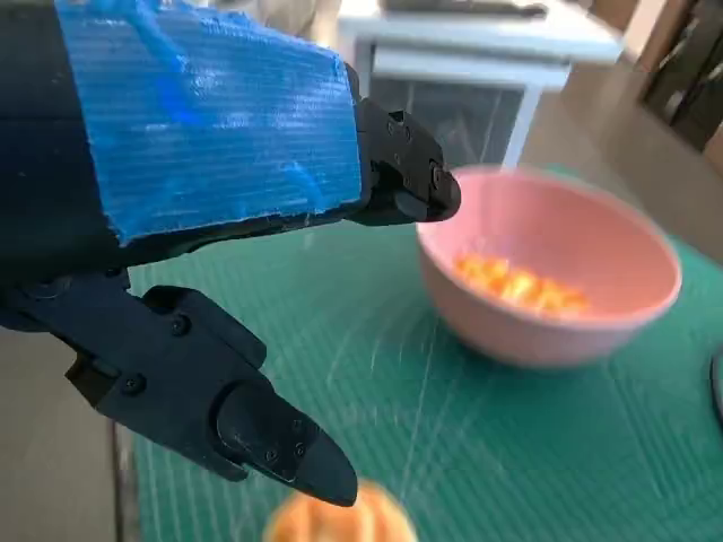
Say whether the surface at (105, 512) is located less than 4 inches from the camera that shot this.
No.
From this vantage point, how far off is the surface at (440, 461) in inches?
About 11.4 inches from the camera.
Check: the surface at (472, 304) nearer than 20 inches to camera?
Yes.
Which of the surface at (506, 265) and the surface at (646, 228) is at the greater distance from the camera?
I think the surface at (506, 265).
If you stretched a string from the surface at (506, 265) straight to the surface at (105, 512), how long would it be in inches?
Straight line: 14.3 inches.
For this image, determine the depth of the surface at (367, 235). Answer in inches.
It's 18.8 inches away.
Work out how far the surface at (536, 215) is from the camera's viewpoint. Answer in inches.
It's 16.8 inches away.
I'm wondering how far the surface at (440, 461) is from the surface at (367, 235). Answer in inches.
About 10.0 inches, straight-line.
